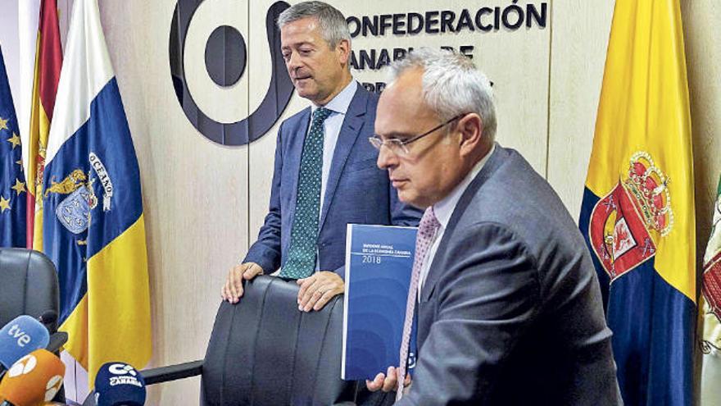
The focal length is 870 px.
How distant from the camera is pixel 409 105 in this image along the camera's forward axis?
1582 millimetres

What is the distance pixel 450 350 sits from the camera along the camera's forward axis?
143cm

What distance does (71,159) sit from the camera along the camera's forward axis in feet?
13.8

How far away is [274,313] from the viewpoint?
2.52m

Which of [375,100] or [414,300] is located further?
[375,100]

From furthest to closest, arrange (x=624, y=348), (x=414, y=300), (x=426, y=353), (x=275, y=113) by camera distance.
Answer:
1. (x=275, y=113)
2. (x=624, y=348)
3. (x=414, y=300)
4. (x=426, y=353)

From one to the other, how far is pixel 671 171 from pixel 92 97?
2739 millimetres

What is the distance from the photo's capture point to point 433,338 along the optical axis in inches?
57.6

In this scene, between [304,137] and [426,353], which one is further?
[304,137]

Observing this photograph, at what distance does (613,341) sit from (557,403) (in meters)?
1.33

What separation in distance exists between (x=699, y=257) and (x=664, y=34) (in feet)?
2.37

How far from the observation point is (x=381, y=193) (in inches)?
109

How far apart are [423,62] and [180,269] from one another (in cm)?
294

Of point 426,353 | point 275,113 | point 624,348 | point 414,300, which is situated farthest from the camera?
point 275,113

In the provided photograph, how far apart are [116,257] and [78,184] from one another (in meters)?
0.40

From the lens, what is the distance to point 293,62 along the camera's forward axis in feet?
9.25

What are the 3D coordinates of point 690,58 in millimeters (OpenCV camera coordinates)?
(1073, -469, 2844)

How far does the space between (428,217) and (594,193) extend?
4.43 feet

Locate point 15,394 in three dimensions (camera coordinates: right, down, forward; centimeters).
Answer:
(-69, 38, 174)

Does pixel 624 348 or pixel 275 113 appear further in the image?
pixel 275 113

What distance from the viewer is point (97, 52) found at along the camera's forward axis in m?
4.22

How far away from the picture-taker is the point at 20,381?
1.74 m

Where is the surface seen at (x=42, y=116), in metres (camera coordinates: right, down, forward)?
(-1.59, -0.43, 4.37)
